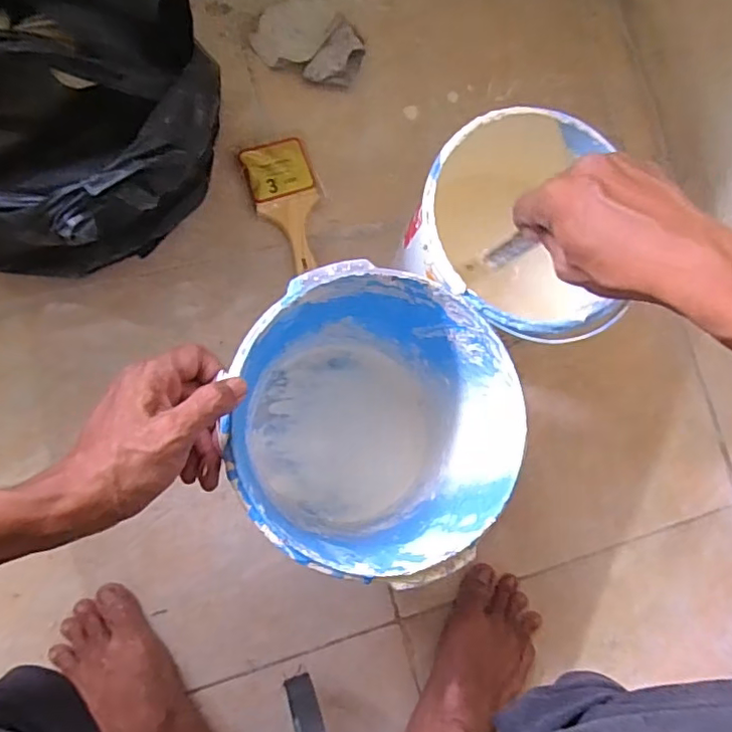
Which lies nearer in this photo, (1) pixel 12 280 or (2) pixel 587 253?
(2) pixel 587 253

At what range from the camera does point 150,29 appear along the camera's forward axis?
1.420 feet

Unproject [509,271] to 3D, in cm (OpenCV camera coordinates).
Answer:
(13.8, -9.1, 55.2)

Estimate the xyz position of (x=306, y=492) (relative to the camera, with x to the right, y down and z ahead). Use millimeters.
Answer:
(-58, 123, 558)

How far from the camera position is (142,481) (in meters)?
0.324

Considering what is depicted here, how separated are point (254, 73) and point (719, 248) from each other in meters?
0.511

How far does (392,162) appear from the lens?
2.037 ft

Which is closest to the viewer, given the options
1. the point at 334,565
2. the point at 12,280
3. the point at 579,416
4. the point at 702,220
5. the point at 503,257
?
the point at 702,220

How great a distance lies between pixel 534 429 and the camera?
0.615 meters

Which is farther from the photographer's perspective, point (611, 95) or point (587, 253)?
point (611, 95)

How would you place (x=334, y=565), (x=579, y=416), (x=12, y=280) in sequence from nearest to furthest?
(x=334, y=565), (x=12, y=280), (x=579, y=416)

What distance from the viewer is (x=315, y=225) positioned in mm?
601

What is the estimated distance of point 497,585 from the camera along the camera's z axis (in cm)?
57.5

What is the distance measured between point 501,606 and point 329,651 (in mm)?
175

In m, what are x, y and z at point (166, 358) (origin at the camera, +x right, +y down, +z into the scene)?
(-0.127, -0.005, 0.365)

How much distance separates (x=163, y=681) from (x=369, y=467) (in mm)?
263

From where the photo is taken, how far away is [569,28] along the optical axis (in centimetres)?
66.9

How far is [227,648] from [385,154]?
0.524 meters

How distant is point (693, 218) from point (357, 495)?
38.6 centimetres

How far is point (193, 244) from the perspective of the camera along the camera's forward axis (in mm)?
587

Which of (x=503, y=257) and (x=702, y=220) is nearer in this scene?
(x=702, y=220)

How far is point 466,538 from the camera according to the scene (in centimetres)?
39.2

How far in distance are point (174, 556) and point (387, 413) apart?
251 millimetres
